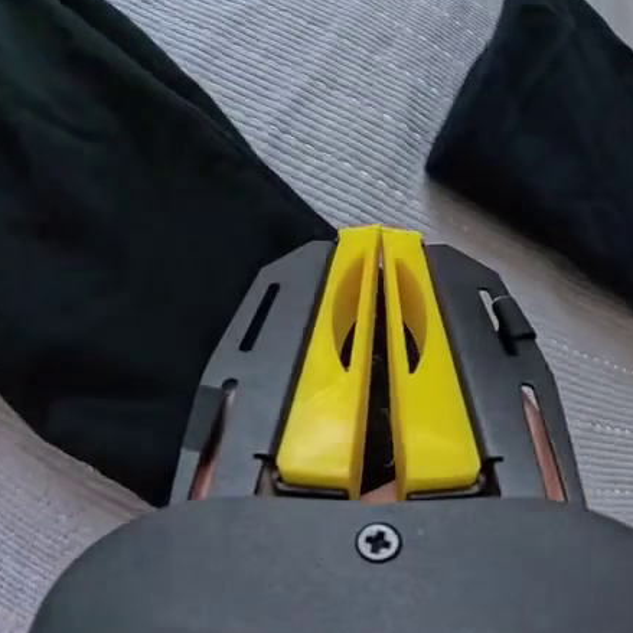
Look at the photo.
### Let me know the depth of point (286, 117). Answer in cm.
40.1

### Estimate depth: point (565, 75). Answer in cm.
38.9

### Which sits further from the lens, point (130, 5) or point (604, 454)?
point (604, 454)

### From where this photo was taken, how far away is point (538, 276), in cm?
44.3

